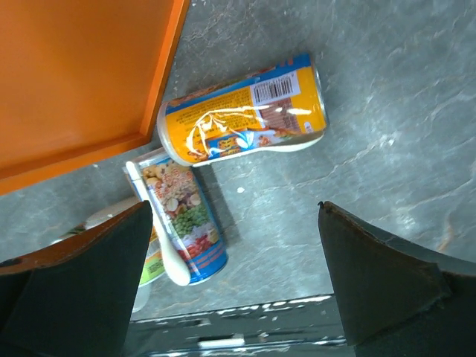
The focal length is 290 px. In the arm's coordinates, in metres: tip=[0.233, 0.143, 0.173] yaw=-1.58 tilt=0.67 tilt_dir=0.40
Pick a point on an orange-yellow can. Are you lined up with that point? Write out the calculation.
Orange-yellow can: at (241, 119)
Where the gripper would land if lowered vertically: (283, 154)
Error right in the image: about -0.026 m
Error up in the image: about 0.039 m
Image right, in the arm's axes = (cos(yaw), sin(yaw)) = (cos(-1.58), sin(-1.58)) = (-0.009, -1.000)
Image up, in the arm's axes = (-sin(yaw), cos(yaw)) = (1.000, -0.009)
Move = error right * image right + error up * image up = -0.026 * (-0.009, -1.000) + 0.039 * (1.000, -0.009) = (0.039, 0.026) m
Target = tip + move = (0.233, 0.143) + (0.039, 0.026) = (0.272, 0.169) m
Distance to move = sqrt(0.039^2 + 0.026^2) = 0.047 m
Lined up (within 0.02 m)? 0.047 >= 0.02, so no
